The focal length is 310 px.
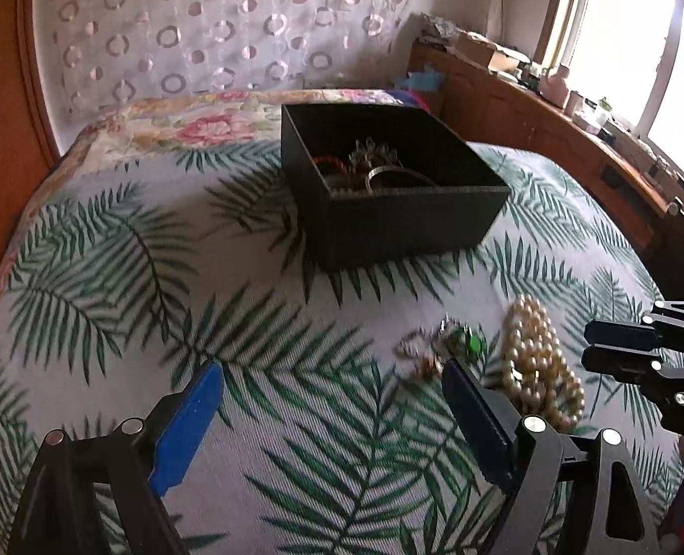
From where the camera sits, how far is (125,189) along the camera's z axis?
209 mm

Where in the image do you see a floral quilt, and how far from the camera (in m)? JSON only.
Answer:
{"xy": [184, 125], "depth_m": 0.864}

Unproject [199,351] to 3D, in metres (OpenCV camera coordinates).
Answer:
(-0.072, 0.037, 0.140)

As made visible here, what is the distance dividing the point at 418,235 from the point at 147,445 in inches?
6.63

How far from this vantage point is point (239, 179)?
0.229 meters

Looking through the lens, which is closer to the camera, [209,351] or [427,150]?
[209,351]

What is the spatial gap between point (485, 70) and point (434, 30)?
1.968 feet

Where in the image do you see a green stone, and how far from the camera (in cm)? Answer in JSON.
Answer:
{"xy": [475, 343], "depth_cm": 15.8}

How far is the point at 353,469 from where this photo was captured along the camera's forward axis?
4.58 inches

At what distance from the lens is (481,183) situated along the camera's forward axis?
0.197m

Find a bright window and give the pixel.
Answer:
(644, 40)

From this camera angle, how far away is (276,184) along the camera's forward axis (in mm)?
229

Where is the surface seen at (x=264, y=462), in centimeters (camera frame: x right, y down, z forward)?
(-3.3, 8.0, 11.3)

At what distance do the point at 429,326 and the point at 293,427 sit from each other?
0.092 meters

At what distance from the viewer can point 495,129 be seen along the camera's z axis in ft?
4.365

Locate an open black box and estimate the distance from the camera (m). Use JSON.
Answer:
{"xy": [384, 220], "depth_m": 0.159}

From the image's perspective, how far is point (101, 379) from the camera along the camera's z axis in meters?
0.118

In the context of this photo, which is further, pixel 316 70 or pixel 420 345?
pixel 316 70

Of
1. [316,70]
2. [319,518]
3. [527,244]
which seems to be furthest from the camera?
[316,70]

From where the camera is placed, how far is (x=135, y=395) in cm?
11.8

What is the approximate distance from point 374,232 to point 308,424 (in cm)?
10.3
